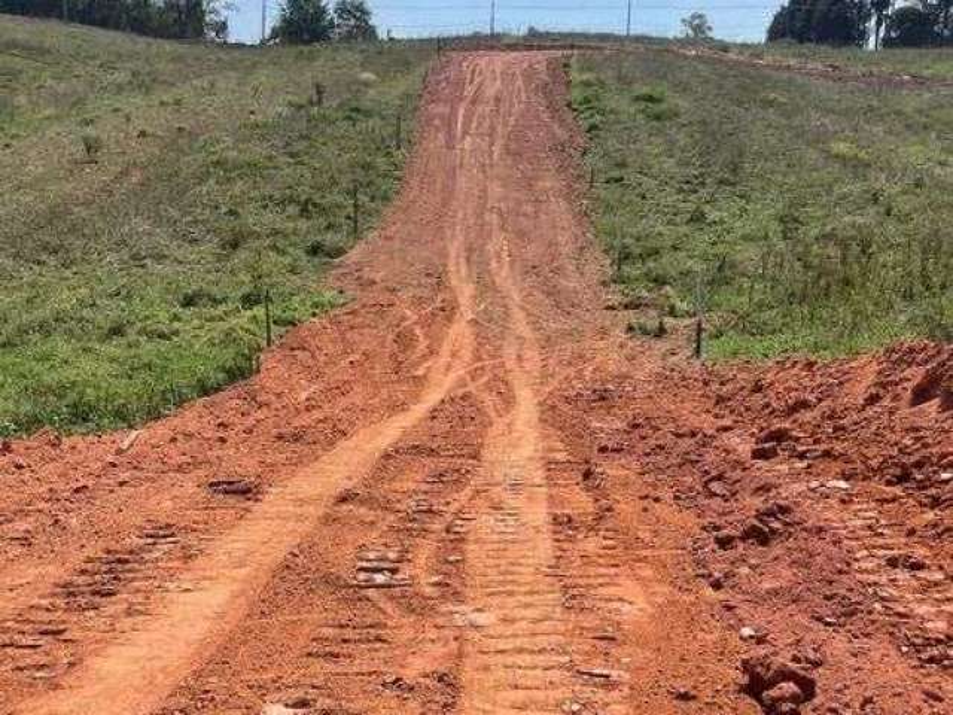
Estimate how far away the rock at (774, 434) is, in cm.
878.9
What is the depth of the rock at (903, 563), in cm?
620.7
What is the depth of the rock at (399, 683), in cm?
524.2
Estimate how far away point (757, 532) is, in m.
6.957
